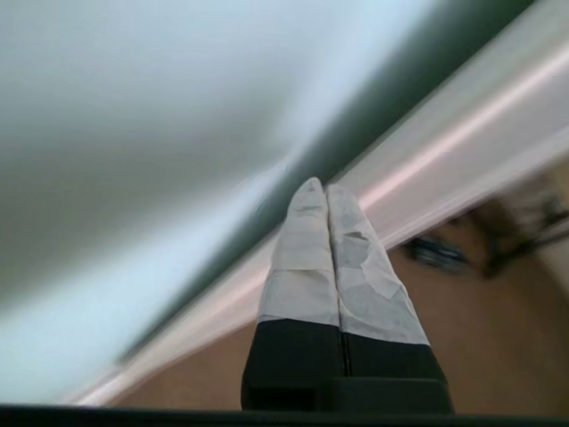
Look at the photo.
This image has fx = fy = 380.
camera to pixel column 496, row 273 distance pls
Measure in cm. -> 161.0cm
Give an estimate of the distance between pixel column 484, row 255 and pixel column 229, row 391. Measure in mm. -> 1268mm
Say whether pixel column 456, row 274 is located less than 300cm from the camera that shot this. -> yes
